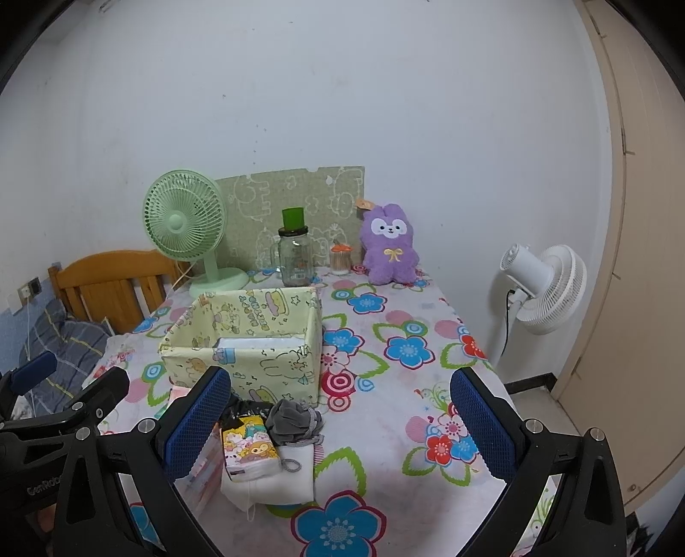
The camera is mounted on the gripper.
[INFO] the spot at pixel column 256, row 468 distance to camera: 19.4 centimeters
[INFO] Euclidean distance the spot at pixel column 162, row 122 to the spot at pixel column 491, row 262: 117.6 centimeters
[INFO] the spot at pixel column 277, row 303 range from camera: 41.0 centimeters
[INFO] Euclidean distance the spot at pixel column 277, row 303 to the spot at pixel column 194, row 488: 29.6 centimeters
